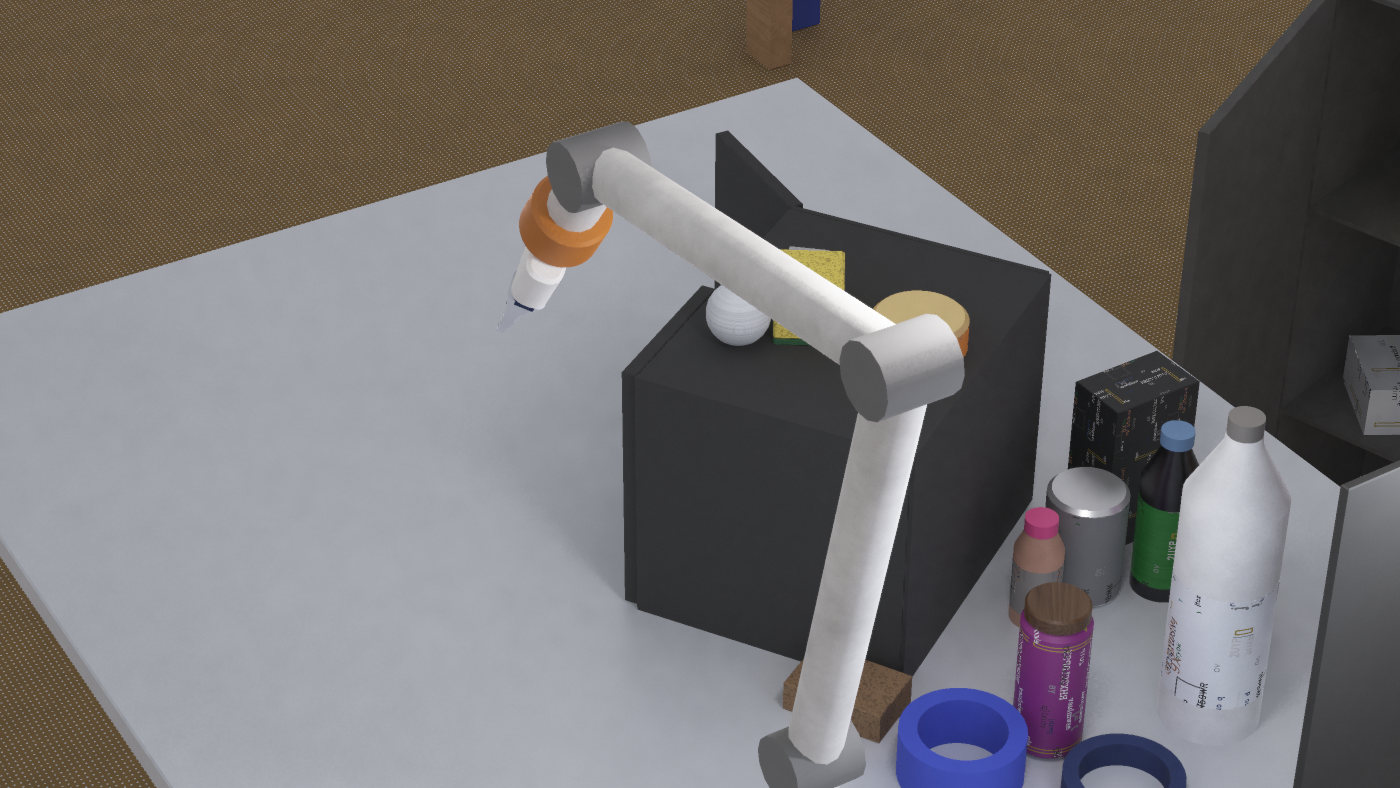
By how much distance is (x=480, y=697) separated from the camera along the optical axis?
8.354ft

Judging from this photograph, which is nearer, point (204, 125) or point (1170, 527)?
point (1170, 527)

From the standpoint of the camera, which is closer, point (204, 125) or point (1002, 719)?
point (1002, 719)

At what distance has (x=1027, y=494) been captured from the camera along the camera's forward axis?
9.067 ft

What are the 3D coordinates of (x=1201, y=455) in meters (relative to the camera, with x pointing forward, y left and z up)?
(2.845, -0.486, -0.060)

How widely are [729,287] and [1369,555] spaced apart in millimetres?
494

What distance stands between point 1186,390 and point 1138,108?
106.30 inches

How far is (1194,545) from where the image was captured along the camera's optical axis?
2.398 m

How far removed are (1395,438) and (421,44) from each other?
7.411 ft

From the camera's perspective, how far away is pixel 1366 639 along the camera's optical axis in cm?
213.7

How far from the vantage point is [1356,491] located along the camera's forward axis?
6.682 feet

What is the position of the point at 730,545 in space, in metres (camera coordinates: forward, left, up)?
(2.554, -0.027, -0.132)

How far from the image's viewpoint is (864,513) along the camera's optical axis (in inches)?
77.77

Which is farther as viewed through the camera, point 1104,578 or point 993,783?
point 1104,578

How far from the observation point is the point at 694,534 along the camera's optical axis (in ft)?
8.420

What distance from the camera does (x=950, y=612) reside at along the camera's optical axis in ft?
8.622

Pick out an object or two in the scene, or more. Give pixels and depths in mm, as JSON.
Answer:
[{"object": "ball", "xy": [734, 318], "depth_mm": 2507}]

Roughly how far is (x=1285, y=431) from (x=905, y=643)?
1602mm
